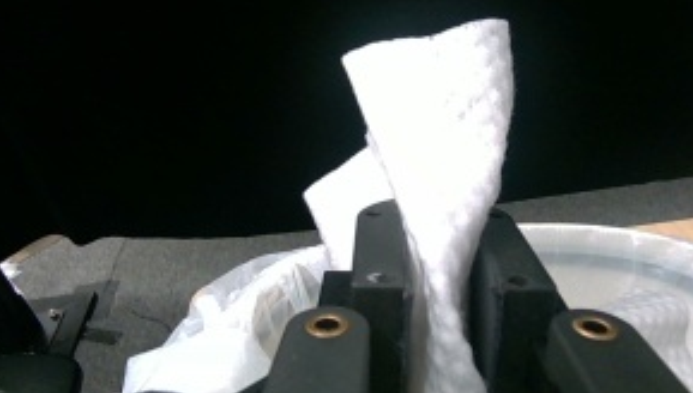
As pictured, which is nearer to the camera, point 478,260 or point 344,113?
point 478,260

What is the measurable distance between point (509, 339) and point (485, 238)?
0.02 meters

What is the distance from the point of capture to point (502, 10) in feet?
3.49

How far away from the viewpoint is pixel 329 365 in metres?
0.06

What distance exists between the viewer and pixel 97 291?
155.7 centimetres

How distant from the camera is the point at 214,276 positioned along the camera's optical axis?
1.56 meters

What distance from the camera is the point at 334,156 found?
123.8cm

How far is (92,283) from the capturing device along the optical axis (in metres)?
1.58

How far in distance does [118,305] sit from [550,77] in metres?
1.29

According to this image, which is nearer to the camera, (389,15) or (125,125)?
(389,15)

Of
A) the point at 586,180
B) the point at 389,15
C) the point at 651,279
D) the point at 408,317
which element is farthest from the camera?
the point at 586,180

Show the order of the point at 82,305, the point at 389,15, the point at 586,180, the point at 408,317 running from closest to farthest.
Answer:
the point at 408,317 → the point at 389,15 → the point at 586,180 → the point at 82,305

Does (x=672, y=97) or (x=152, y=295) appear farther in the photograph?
(x=152, y=295)

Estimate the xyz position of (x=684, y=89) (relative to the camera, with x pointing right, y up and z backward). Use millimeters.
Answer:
(805, 255, -1190)

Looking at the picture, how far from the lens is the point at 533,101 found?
1196 millimetres

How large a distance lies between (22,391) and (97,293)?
1.19m

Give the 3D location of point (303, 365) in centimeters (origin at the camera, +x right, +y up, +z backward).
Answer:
(-0.5, -2.0, -6.1)

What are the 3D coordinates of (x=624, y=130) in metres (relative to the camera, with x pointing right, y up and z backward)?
(0.690, 0.164, -1.250)

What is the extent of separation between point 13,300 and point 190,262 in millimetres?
458

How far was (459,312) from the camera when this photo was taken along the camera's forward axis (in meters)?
0.08

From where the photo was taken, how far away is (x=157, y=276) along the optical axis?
158.2 cm

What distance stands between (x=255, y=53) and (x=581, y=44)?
703 mm

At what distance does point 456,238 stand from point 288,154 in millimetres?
1161
